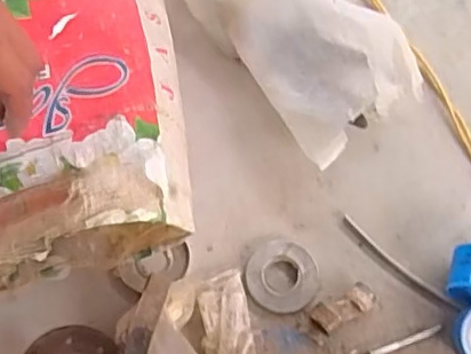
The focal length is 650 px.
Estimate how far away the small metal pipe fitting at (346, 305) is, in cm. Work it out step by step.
Opposite edges: (314, 324), (371, 291)
Physical size ≈ 5.1 cm
Size in the image = √((371 - 314)² + (324 - 291)²) = 66 px
Distance from the camera = focal length × physical size / size in the image = 650 × 5.1 / 66 = 50.2 cm
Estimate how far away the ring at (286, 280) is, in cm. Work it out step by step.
Opposite edges: (281, 238), (281, 314)
Physical size ≈ 6.1 cm
Size in the image = 314 - 238 = 76 px
Distance from the camera = focal length × physical size / size in the image = 650 × 6.1 / 76 = 52.2 cm
